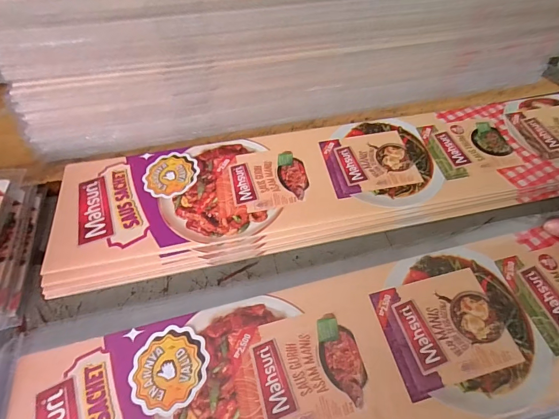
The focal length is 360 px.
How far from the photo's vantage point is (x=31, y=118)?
0.352 metres

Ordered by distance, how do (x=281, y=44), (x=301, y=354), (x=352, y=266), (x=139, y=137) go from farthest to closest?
(x=139, y=137) > (x=281, y=44) > (x=352, y=266) > (x=301, y=354)

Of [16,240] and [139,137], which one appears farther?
[139,137]

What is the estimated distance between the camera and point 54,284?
30.7 centimetres

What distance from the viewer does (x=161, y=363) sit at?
259mm

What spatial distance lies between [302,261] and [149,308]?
129mm

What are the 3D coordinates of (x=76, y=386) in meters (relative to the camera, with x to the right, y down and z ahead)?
(-0.137, 0.120, 0.254)

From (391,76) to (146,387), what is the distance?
1.188 ft

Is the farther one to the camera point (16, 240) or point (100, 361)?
point (16, 240)

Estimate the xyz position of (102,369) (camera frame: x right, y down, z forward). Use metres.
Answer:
(-0.122, 0.111, 0.260)

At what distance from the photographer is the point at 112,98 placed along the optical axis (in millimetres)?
351

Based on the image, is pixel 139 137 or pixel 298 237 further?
pixel 139 137

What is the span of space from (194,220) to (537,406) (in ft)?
0.950

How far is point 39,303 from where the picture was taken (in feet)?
1.006

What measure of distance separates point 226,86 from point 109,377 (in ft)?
0.868

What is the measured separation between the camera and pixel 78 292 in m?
0.304

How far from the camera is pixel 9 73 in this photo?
330mm

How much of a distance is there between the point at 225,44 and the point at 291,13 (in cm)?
6.4

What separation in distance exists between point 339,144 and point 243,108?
0.107 metres

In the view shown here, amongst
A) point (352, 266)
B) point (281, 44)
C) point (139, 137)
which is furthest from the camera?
point (139, 137)

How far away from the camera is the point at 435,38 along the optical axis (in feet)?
1.166

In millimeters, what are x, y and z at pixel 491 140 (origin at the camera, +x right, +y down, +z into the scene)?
(226, -74, 368)

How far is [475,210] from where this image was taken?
1.060ft
